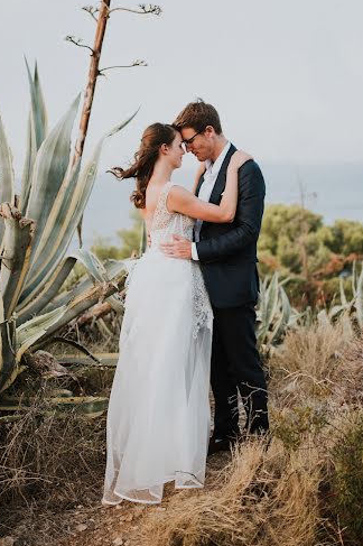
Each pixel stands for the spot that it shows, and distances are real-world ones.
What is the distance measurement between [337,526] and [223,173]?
1.97m

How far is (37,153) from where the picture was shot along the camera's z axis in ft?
15.3

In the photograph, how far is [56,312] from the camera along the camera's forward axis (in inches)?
164

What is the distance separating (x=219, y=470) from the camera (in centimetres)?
427

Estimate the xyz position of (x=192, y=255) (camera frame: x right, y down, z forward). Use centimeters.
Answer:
(6, -9, 423)

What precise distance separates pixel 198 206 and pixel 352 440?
146 centimetres

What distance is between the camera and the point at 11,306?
4.41 meters

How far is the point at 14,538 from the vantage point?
12.0 feet

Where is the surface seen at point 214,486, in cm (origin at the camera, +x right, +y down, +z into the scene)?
(16, 105, 401)

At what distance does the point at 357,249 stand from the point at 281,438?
19295 millimetres

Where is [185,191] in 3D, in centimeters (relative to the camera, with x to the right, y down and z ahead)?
(2, -43, 418)

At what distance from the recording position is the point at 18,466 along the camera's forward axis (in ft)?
13.1

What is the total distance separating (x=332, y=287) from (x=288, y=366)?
7.46 m

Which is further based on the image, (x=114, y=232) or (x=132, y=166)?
(x=114, y=232)

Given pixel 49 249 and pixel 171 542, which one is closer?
pixel 171 542

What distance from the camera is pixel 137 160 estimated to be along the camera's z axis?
172 inches

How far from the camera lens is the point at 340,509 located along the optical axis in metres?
3.21

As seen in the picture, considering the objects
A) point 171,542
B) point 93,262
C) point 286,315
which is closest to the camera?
point 171,542

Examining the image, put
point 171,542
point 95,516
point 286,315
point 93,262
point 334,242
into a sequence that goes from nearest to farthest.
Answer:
point 171,542
point 95,516
point 93,262
point 286,315
point 334,242

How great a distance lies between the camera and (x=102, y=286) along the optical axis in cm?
455

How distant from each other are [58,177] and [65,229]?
0.31 meters

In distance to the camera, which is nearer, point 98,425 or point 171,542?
point 171,542

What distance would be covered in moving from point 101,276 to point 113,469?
116 centimetres
